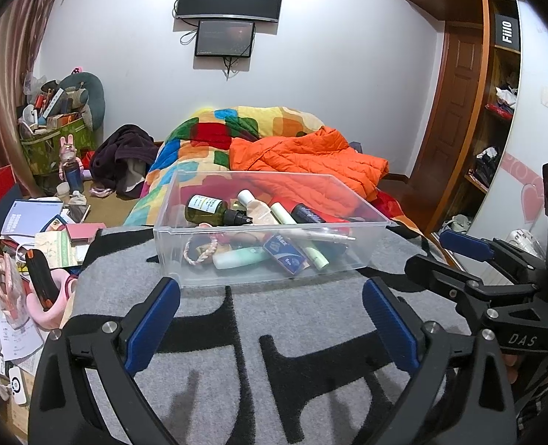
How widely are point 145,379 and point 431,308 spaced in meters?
0.324

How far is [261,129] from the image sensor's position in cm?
88.6

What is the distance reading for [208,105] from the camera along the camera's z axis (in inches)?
59.29

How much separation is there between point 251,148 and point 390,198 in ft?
1.750

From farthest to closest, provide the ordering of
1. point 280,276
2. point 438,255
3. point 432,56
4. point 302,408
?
1. point 432,56
2. point 438,255
3. point 280,276
4. point 302,408

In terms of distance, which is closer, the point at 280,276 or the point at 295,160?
the point at 280,276

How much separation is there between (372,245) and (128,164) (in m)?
0.926

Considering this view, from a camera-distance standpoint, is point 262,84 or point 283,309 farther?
point 262,84

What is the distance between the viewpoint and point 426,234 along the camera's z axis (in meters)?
1.388

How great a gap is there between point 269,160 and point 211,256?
47.1 cm

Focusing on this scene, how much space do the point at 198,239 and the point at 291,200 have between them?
186 millimetres

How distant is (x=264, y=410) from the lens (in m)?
0.126

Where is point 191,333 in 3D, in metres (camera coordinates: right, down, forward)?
(-0.074, 0.101, 0.176)

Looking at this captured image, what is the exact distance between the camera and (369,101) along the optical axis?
1708 millimetres

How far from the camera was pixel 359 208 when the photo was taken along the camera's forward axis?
0.305 m

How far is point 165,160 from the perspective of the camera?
0.723m

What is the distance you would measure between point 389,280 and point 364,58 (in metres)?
1.979

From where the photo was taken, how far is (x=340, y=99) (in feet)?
5.469

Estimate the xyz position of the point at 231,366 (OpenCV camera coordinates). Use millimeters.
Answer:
(-34, 119, 157)

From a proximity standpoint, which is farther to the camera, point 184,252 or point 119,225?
point 119,225

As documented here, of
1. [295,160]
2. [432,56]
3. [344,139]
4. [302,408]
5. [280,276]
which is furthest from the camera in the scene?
[432,56]

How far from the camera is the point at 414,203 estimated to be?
78.94 inches

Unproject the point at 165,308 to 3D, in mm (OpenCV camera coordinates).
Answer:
(-46, 37, 83)
